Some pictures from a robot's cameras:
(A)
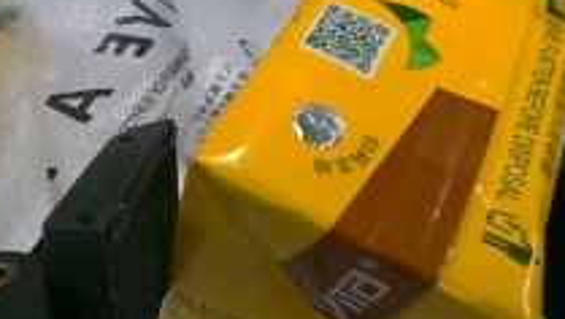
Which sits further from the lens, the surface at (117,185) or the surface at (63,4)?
the surface at (63,4)
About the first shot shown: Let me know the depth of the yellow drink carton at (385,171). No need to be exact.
67 millimetres
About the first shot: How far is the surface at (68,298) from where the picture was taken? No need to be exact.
69 millimetres
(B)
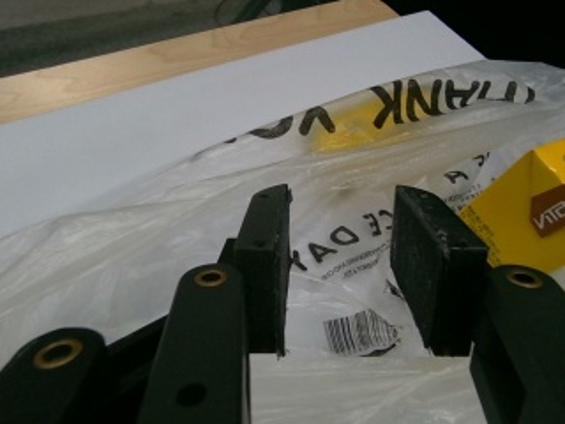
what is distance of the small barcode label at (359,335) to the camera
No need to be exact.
185 millimetres
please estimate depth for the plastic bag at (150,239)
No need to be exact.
194 millimetres
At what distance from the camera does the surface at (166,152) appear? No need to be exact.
232 millimetres
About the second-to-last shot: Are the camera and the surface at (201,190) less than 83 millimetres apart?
yes
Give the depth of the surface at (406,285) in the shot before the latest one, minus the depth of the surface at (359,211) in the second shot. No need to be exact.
-164 millimetres
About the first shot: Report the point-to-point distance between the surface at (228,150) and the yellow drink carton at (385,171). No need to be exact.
18 millimetres
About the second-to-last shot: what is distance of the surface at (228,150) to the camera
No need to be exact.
64 millimetres
